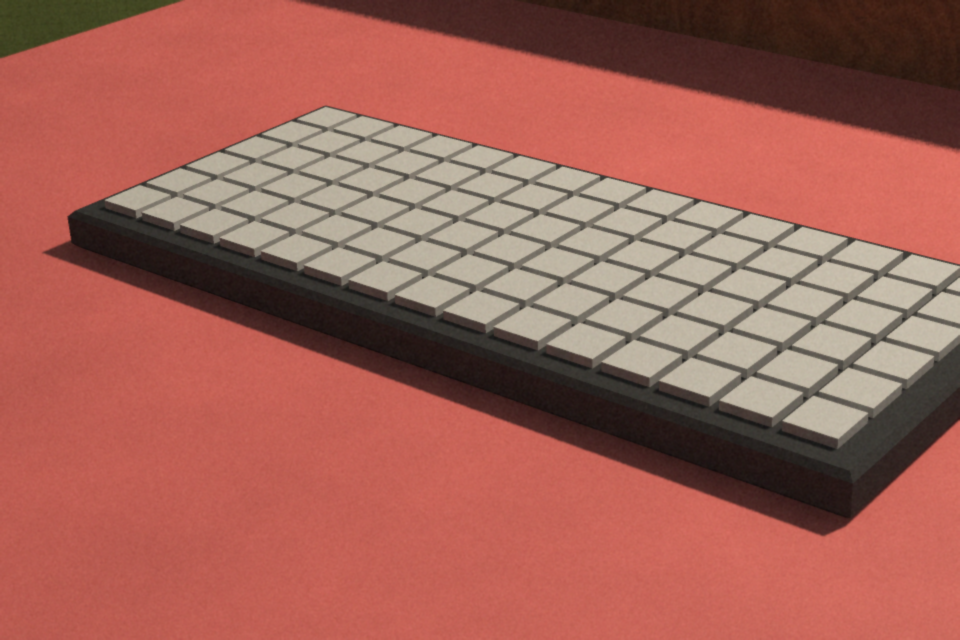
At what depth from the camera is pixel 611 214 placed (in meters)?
0.577

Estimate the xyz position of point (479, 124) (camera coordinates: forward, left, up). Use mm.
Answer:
(707, 0, 78)

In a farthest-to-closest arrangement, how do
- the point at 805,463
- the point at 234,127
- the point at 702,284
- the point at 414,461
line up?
the point at 234,127
the point at 702,284
the point at 414,461
the point at 805,463

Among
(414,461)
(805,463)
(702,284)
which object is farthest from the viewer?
(702,284)

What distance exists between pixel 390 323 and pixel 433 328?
1.5cm

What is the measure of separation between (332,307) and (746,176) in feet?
0.615

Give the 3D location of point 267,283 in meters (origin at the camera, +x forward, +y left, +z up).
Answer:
(0.552, 0.067, 0.011)

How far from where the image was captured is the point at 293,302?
1.793ft

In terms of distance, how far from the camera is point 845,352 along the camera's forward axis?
1.592ft

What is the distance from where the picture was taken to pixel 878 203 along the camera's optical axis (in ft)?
2.032

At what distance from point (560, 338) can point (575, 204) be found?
9.7 cm

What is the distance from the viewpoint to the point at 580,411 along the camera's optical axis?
485mm

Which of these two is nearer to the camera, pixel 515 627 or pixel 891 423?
pixel 515 627

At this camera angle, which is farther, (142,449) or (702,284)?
(702,284)

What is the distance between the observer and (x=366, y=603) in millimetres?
418

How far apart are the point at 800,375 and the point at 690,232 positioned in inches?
3.90

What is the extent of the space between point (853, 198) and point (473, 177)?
0.135m

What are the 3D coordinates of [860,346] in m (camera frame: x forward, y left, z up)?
(0.488, -0.105, -0.007)

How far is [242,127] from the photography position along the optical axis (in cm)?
71.5

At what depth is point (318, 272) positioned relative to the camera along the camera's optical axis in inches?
21.59

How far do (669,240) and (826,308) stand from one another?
0.066 m

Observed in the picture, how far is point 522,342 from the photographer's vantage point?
50.3 centimetres

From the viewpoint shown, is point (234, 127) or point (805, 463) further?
point (234, 127)
